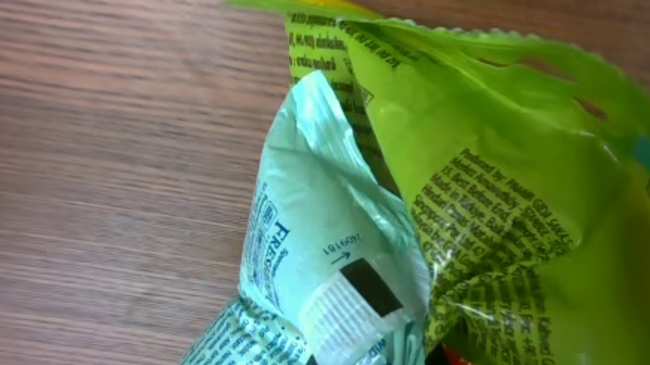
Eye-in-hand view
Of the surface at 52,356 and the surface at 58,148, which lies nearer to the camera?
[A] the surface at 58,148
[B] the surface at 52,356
A
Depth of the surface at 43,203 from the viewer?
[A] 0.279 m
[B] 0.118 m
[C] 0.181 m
C
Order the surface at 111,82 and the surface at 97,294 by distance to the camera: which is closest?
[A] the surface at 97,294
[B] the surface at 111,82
B
